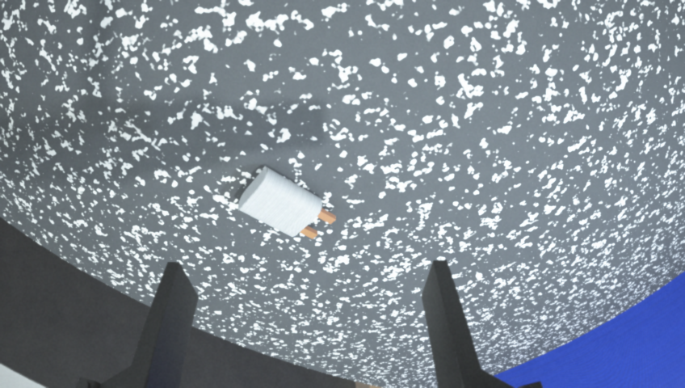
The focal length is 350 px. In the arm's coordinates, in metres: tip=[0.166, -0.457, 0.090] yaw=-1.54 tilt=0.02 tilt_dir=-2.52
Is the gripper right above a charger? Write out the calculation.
Charger: at (283, 204)
Spot straight below the gripper: (311, 113)
Gap right in the picture: about -0.022 m
Gap up in the picture: about -0.059 m
Picture right, in the arm's axes = (cos(yaw), sin(yaw)) = (cos(-1.54), sin(-1.54)) = (0.031, -1.000)
Picture up, in the arm's axes = (-sin(yaw), cos(yaw)) = (1.000, 0.031)
Move = gap right * picture right + gap up * picture up = -0.022 * (0.031, -1.000) + (-0.059) * (1.000, 0.031) = (-0.060, 0.020) m
New position = tip + move = (0.166, -0.457) + (-0.060, 0.020) = (0.106, -0.437) m
Length of the move = sqrt((-0.060)^2 + 0.020^2) = 0.063 m
Lined up (within 0.02 m)? 0.063 >= 0.02, so no
